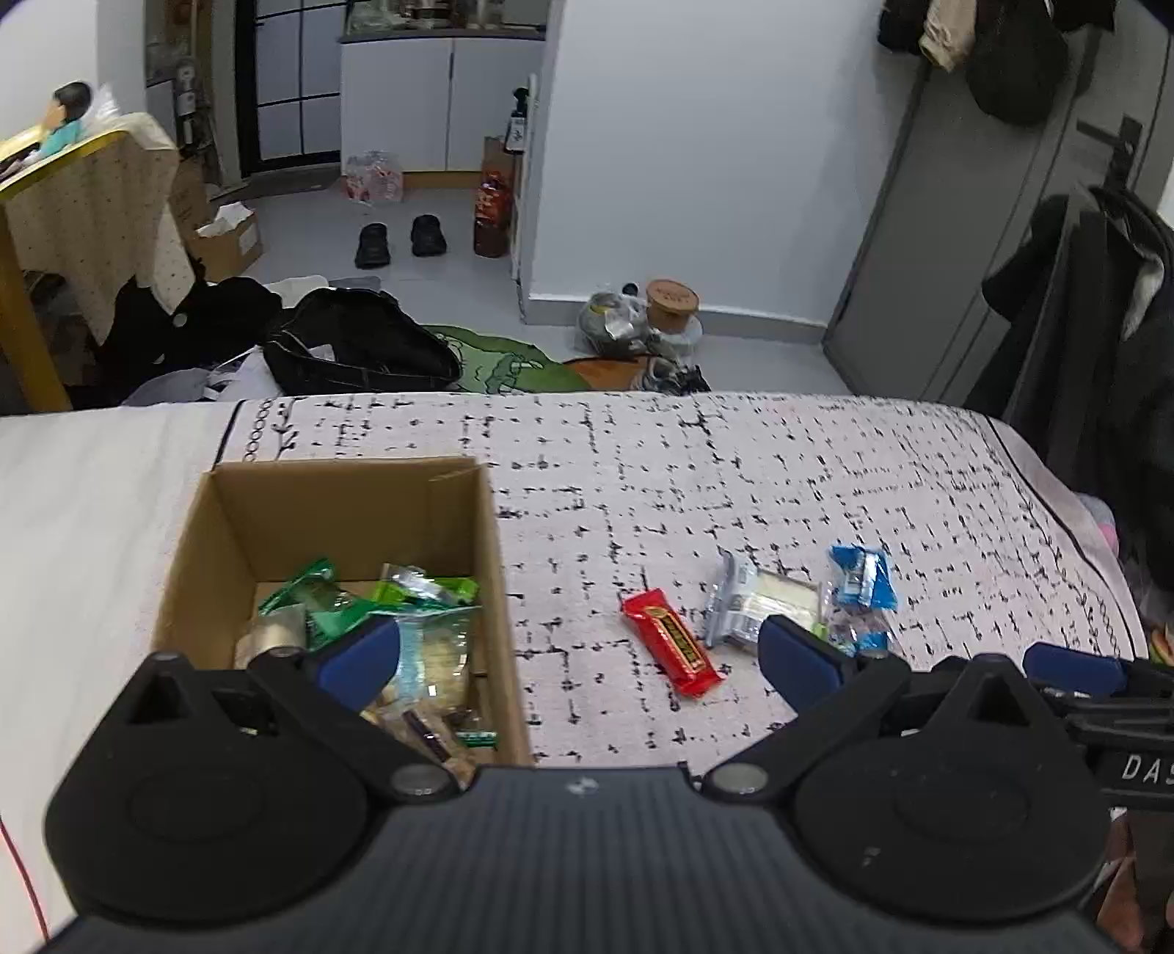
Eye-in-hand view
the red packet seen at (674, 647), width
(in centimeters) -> 2.6cm
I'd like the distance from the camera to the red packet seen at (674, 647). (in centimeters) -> 30.2cm
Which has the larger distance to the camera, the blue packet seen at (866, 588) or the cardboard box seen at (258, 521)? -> The blue packet
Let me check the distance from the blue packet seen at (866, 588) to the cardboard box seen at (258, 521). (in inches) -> 15.2in
